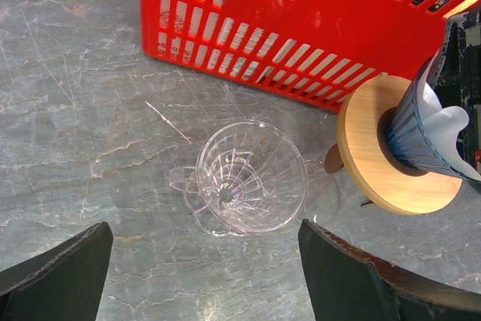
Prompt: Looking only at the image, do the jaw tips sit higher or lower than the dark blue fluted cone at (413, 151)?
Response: Lower.

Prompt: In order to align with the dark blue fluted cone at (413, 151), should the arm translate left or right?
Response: Right.

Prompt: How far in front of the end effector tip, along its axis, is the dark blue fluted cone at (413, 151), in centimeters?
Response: Around 9.2 cm.

